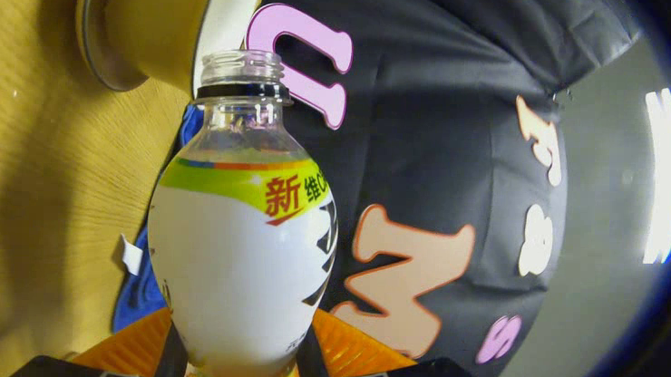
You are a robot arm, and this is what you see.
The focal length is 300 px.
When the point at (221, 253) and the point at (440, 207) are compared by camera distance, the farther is the point at (440, 207).
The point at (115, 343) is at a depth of 2.8 inches.
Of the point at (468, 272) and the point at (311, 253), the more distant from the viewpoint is the point at (468, 272).
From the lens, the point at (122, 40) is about 2.9 inches away.
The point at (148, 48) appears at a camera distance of 2.9 inches.
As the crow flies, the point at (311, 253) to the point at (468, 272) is 26.9 inches.
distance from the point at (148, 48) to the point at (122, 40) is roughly 0.6 inches
